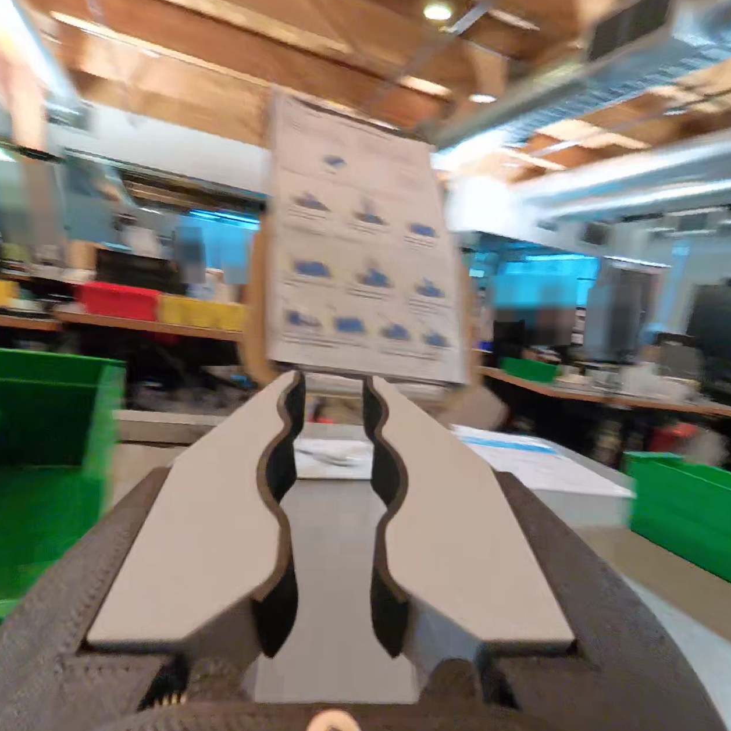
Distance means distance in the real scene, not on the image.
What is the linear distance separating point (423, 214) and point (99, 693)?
76.6 cm

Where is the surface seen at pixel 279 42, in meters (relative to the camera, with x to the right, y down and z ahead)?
(-0.926, -3.305, 5.389)

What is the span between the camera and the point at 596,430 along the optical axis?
11.108 ft

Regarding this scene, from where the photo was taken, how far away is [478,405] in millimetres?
3114

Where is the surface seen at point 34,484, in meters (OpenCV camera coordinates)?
(-0.282, 0.105, 0.374)

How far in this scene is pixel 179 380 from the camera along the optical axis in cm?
366.5

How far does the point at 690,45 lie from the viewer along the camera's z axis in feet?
9.541

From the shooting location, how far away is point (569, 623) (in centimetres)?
6.3

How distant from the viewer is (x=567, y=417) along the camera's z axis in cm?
303.0

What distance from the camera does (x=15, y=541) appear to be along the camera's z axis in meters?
0.302

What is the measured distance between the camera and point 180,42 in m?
5.040

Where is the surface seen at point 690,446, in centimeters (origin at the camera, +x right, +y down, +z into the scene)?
(213.6, 58.0, 315.8)

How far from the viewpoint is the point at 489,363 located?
3768 mm
